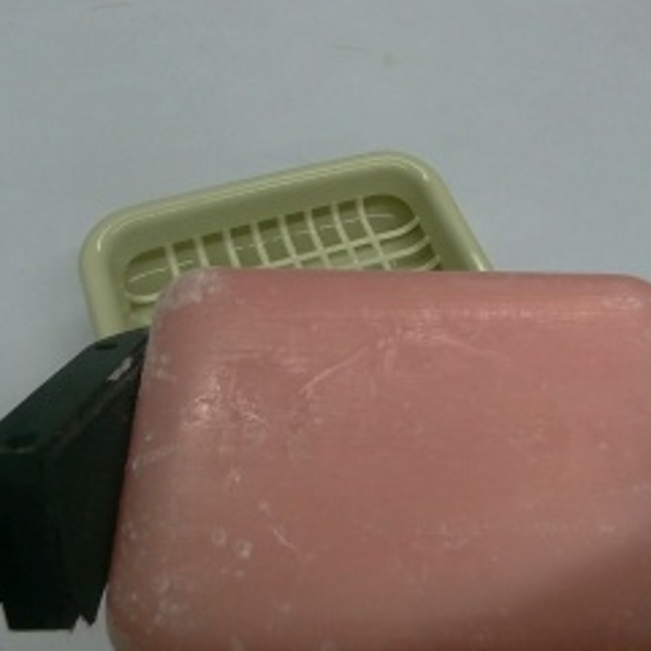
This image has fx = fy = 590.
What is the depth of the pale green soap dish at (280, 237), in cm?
19.0
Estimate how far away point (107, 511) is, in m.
0.07
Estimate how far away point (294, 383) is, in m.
0.07
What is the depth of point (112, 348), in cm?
8.5
